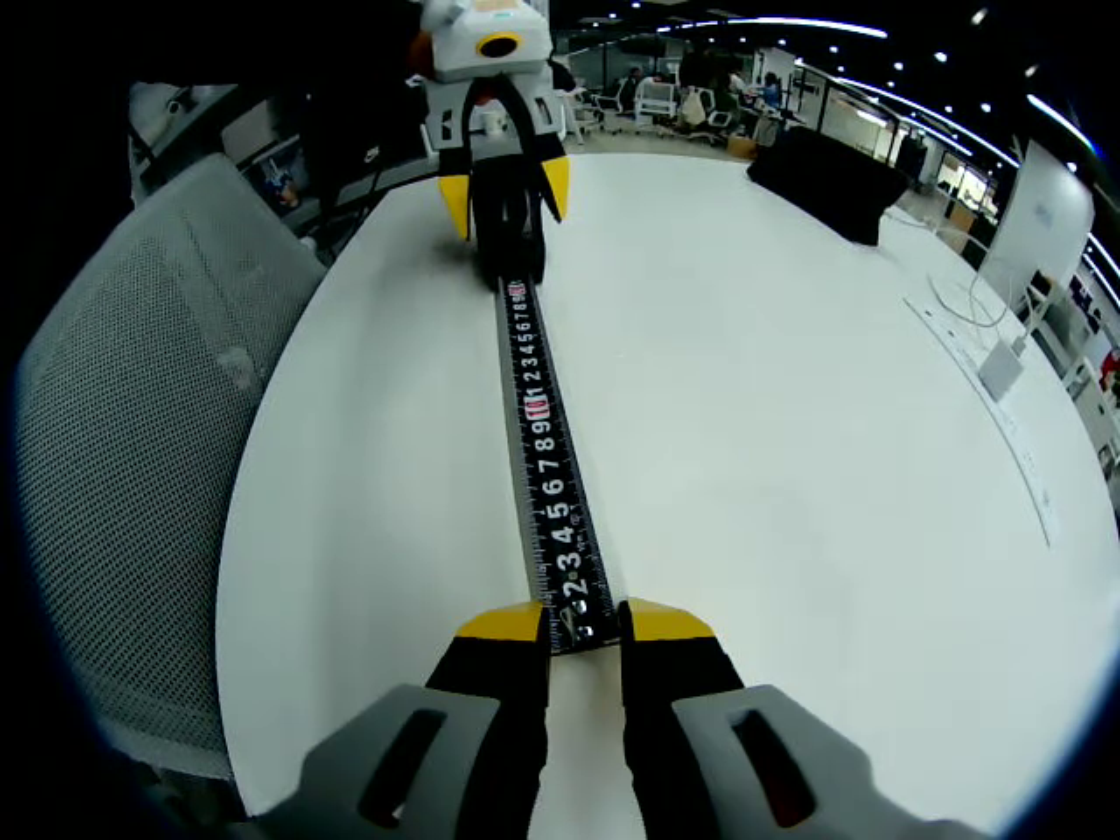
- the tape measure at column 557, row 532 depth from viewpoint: 14 centimetres
